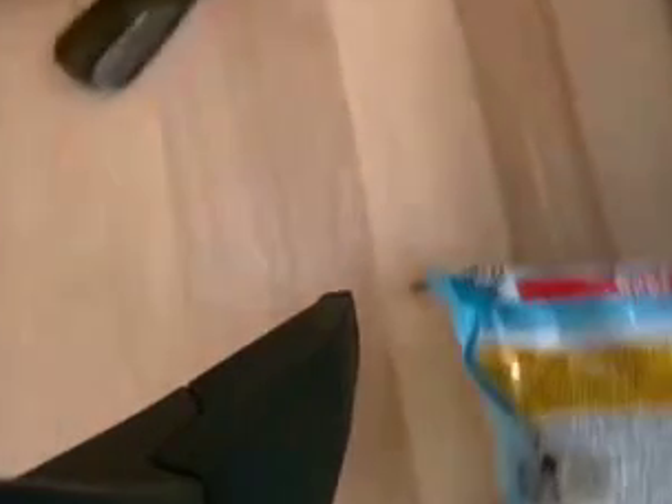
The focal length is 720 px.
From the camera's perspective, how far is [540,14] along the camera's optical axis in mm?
173

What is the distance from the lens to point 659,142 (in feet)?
0.554

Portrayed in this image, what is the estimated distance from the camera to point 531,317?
137 millimetres

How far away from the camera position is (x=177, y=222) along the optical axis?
0.175 meters

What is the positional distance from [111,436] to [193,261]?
10.5 cm

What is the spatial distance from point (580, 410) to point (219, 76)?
11.2 cm

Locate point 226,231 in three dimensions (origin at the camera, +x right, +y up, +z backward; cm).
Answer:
(-2.4, 0.5, -17.4)

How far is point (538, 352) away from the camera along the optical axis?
0.135 metres

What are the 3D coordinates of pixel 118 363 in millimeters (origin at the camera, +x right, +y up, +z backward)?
(-47, -25, -174)

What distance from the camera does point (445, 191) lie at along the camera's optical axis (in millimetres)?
172

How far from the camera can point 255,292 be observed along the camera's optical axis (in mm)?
173

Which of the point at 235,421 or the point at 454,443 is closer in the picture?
the point at 235,421

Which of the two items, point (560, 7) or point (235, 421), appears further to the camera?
point (560, 7)

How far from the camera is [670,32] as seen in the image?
170 millimetres

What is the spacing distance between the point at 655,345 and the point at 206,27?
0.125 meters

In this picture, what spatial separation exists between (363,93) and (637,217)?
0.243 feet

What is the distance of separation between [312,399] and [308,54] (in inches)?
4.36

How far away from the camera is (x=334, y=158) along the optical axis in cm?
17.4

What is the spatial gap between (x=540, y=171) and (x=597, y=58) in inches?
1.30

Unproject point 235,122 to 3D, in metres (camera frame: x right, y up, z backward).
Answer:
(-0.023, 0.031, -0.176)
